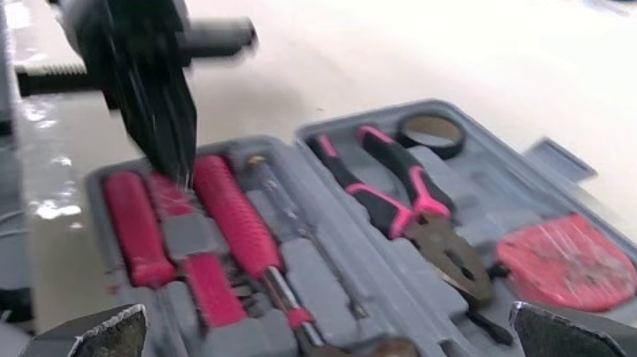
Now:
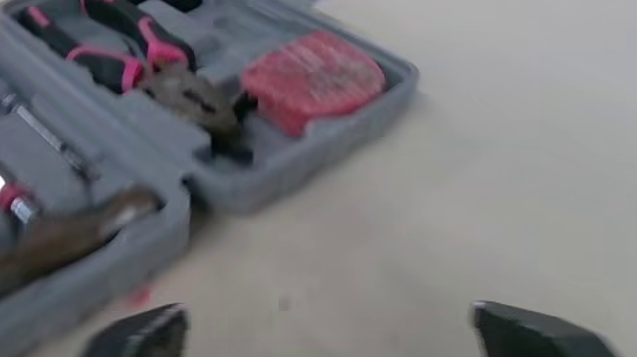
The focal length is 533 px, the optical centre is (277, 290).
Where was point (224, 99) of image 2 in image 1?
[481, 266]
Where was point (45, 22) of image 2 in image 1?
[333, 153]
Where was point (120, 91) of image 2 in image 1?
[390, 236]
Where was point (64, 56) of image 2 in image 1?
[345, 189]
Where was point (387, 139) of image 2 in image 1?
hidden
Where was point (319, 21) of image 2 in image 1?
[577, 202]
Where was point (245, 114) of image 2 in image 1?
[494, 280]
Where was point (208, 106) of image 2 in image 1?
[467, 272]
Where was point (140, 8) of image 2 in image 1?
[410, 153]
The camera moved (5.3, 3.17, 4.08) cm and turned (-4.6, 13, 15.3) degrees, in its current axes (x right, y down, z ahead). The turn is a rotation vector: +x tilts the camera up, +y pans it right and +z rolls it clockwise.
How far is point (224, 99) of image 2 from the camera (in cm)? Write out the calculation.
Same point in image 1: (481, 266)
Lens distortion: small
With the camera's turn undone = (481, 266) rotated by (4.6, -13, -15.3) degrees = (336, 191)
Shift in x = 336 − 224 = 112 px
Pixels from centre = 336 − 277 = 59 px
Depth = (focal length × move right − pixels from centre × move ahead) / shift = (533 × 5.3 − 59 × 4.08) / 112 = (2824.9 − 240.72) / 112 = 2584.18 / 112 = 23.1 cm
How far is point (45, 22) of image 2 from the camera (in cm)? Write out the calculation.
Same point in image 1: (333, 153)
Lens distortion: small
With the camera's turn undone = (333, 153) rotated by (4.6, -13, -15.3) degrees = (167, 111)
Shift in x = 167 − 45 = 122 px
Pixels from centre = 167 − 277 = -110 px
Depth = (focal length × move right − pixels from centre × move ahead) / shift = (533 × 5.3 − (-110) × 4.08) / 122 = (2824.9 − (-448.8)) / 122 = 3273.7 / 122 = 26.8 cm
